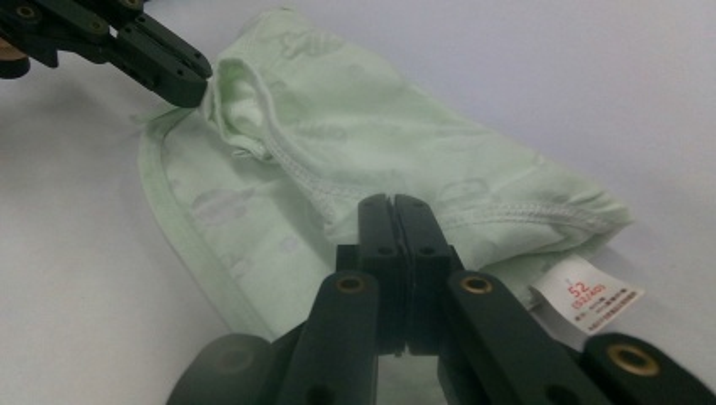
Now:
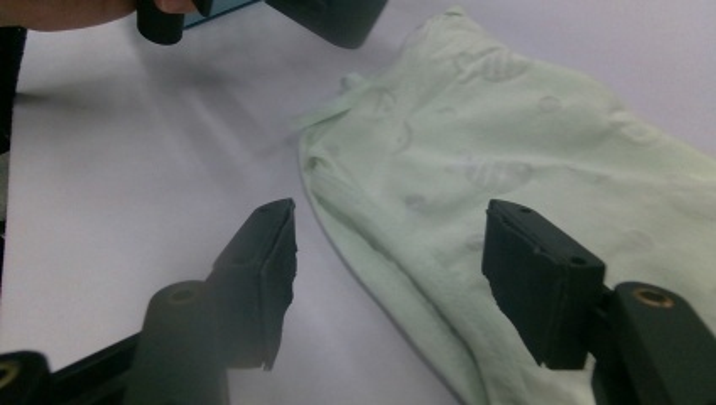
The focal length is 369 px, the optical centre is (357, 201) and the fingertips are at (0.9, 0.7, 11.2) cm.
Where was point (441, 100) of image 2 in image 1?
[272, 74]
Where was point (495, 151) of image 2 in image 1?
[319, 116]
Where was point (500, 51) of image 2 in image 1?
[319, 31]
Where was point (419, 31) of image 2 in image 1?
[254, 19]
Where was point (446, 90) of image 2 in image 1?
[276, 65]
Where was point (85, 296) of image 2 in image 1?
out of view
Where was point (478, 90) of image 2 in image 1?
[302, 64]
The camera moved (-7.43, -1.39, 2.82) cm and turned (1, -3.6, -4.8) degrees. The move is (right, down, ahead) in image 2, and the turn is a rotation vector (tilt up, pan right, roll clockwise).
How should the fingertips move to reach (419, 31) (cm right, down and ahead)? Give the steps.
Match in image 1: (254, 19)
Lens distortion: small
Corrected for the turn = (254, 19) rotated by (-1, 3.6, 4.8) degrees = (294, 23)
Parallax in x = 294 - 419 = -125 px
Pixels from centre = 294 - 357 = -63 px
Depth = (focal length * move right - pixels from centre * move ahead) / parallax = (369 * (-7.43) - (-63) * 2.82) / (-125) = (-2741.67 - (-177.66)) / (-125) = -2564.01 / (-125) = 20.5 cm
Right of the camera ≈ 3.5 cm
Down from the camera ≈ -9.6 cm
Offset = (right, down, depth) - fingertips = (3.5, -9.6, 20.5) - (0.9, 0.7, 11.2) = (2.6, -10.3, 9.3) cm
Between the fingers? no
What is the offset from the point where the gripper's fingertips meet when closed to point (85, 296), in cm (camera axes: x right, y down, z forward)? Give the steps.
Match in image 1: out of view, so can't triangulate
Depth ≈ 15.2 cm
Right of the camera ≈ -11.4 cm
Down from the camera ≈ 3.9 cm
Offset = (right, down, depth) - fingertips = (-11.4, 3.9, 15.2) - (0.9, 0.7, 11.2) = (-12.3, 3.2, 4.0) cm
Between the fingers? no
